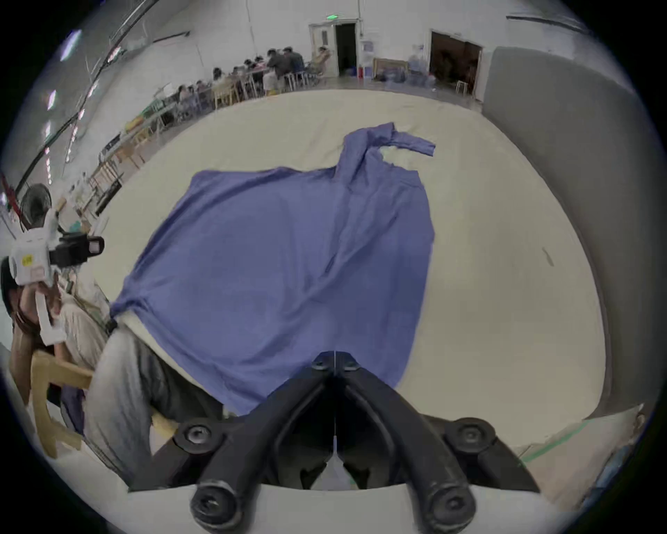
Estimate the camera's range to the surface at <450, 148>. about 0.415 m
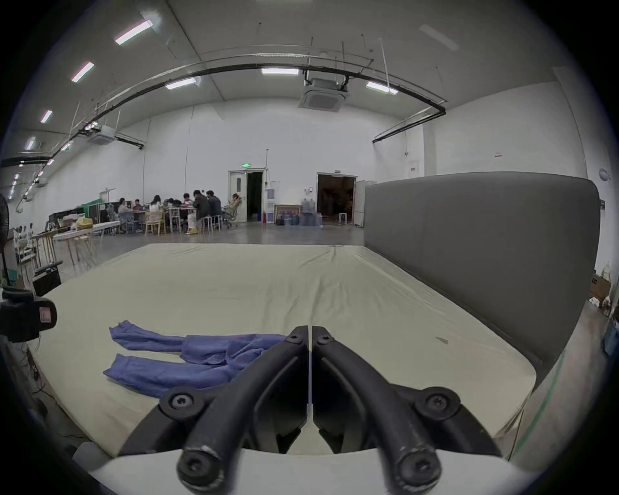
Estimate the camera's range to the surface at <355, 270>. about 0.920 m
